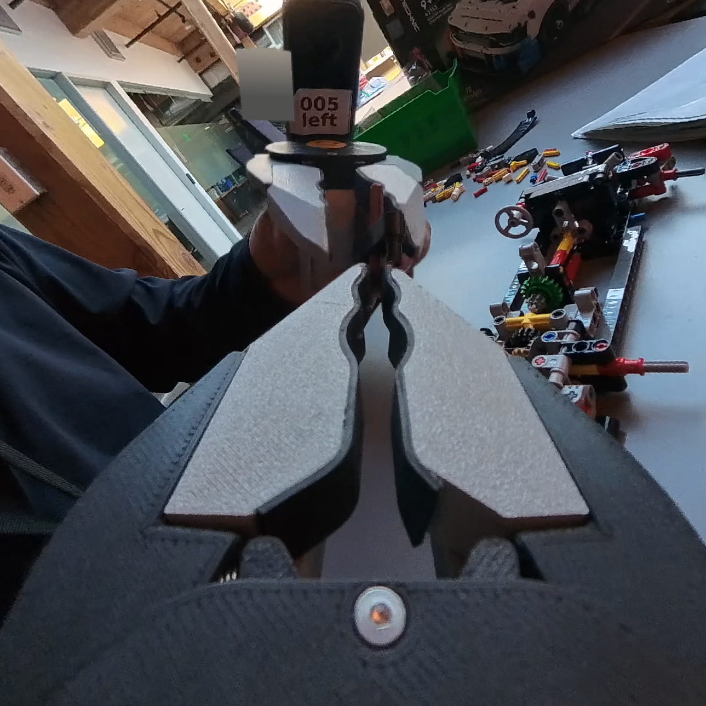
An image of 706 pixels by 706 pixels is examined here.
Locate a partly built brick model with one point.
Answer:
(575, 282)

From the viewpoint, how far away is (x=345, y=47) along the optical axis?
9.42 inches

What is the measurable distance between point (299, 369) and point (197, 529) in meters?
0.035

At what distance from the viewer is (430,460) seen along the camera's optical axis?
7.4cm

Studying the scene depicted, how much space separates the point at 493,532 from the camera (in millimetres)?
65

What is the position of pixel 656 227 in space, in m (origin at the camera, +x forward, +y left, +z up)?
(0.252, -0.187, 0.078)

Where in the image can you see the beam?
(377, 212)

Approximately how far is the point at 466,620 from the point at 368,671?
0.012 metres

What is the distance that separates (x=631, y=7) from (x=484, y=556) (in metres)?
0.848

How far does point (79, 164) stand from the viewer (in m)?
0.943

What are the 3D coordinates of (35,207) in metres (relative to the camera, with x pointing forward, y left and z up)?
(0.943, 0.660, 0.313)

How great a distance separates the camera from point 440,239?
0.433 metres

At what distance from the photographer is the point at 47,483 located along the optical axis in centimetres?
25.6

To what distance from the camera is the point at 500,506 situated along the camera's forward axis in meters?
0.067

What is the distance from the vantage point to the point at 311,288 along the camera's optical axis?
24.7 centimetres
